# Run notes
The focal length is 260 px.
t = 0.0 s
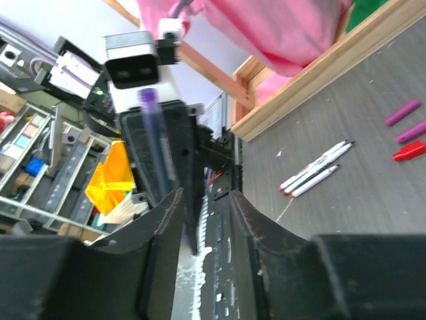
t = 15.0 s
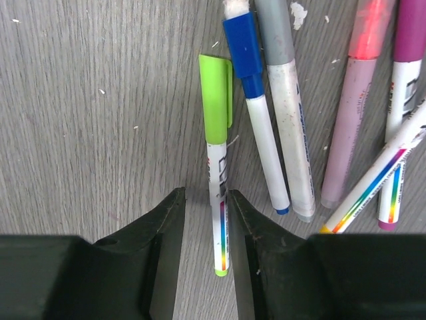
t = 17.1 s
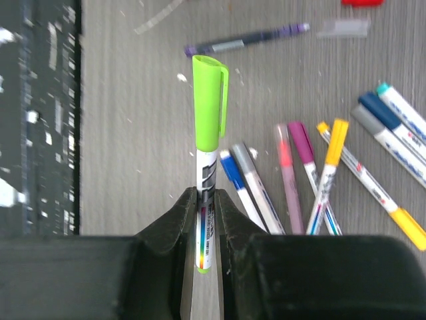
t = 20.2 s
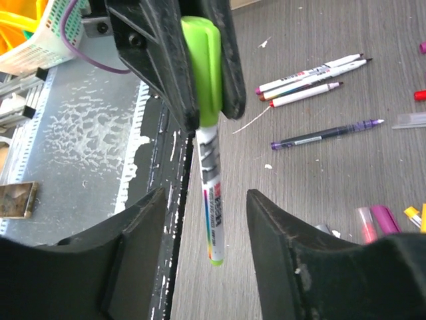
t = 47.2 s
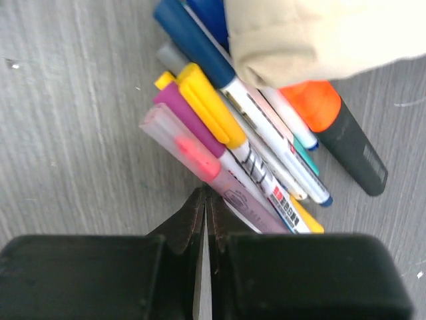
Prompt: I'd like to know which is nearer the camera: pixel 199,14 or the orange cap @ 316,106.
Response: pixel 199,14

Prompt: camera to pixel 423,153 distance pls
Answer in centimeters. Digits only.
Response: 19.1

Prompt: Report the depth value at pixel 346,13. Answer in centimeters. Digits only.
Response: 8.9

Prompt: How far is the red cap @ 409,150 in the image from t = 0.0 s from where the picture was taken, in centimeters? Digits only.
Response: 30.0

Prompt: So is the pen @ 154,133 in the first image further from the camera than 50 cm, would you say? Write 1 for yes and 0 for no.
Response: 0

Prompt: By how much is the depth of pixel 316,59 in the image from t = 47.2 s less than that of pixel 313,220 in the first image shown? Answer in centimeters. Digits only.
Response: 27.9

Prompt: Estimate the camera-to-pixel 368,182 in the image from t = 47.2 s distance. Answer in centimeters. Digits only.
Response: 16.2

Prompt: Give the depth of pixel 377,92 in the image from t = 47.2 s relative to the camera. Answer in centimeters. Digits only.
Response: 16.2

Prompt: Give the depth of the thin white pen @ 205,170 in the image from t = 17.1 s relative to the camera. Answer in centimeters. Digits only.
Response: 13.1

